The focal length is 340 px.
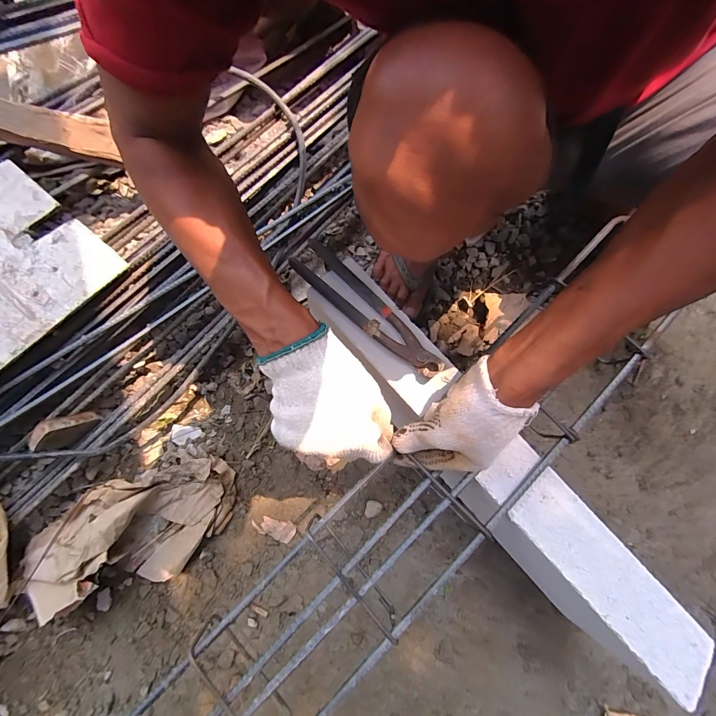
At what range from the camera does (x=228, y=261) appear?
299 millimetres

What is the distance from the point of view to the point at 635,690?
511 mm

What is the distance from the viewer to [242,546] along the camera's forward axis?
1.792 ft

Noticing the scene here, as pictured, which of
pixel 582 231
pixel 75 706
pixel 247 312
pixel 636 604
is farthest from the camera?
pixel 582 231

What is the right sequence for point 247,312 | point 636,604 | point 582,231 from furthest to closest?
point 582,231
point 636,604
point 247,312

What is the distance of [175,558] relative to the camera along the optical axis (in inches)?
20.62

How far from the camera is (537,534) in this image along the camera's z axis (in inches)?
14.62

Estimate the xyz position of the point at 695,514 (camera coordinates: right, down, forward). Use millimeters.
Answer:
(557, 259, 563)

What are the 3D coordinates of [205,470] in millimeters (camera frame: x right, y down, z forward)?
(-239, 176, 533)

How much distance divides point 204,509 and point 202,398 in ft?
0.59

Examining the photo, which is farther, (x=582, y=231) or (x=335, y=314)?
(x=582, y=231)

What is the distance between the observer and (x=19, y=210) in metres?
0.43

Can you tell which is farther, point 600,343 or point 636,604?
point 636,604

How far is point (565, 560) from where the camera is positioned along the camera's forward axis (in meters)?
0.37

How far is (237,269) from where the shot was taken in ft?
0.98

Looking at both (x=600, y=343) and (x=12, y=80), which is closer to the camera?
(x=600, y=343)

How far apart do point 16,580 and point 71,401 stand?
0.867 ft

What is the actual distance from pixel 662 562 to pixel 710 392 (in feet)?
1.00

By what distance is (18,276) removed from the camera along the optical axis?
42.6cm

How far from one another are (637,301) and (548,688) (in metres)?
0.61

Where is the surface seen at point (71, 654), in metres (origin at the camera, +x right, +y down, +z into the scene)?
(-0.421, 0.436, 0.500)

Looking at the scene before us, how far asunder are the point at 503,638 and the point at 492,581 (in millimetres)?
77

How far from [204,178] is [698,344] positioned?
32.80 inches
